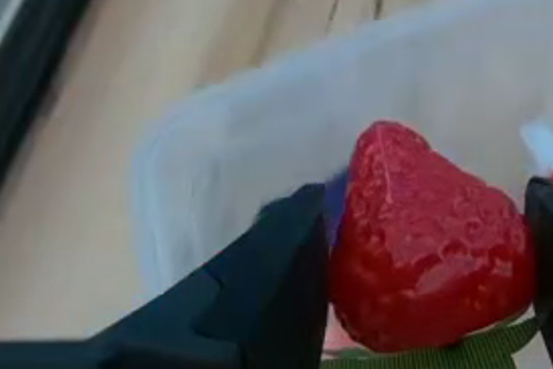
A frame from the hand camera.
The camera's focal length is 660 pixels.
How wide should I open the fingers to get around the red strawberry at pixel (434, 253)? (Unit: cm) Round it.
Answer: 3 centimeters
